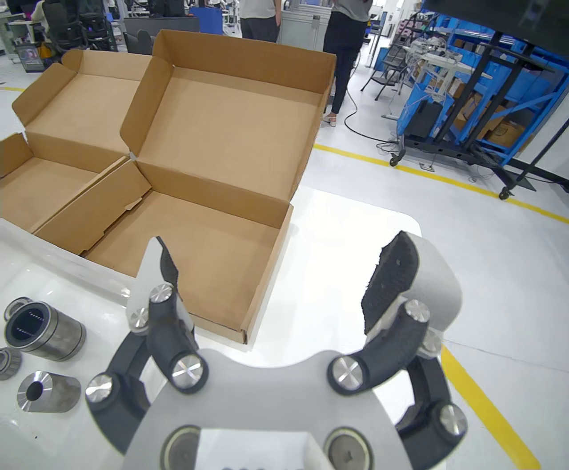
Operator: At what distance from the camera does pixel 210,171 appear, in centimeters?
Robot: 37.1 cm
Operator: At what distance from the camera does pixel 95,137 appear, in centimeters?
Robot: 41.8 cm
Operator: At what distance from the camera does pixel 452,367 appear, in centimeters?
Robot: 78.2 cm
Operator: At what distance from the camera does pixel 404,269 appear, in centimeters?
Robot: 8.2 cm
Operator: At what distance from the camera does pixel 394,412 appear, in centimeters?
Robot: 23.1 cm
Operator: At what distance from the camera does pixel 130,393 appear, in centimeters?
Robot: 6.4 cm
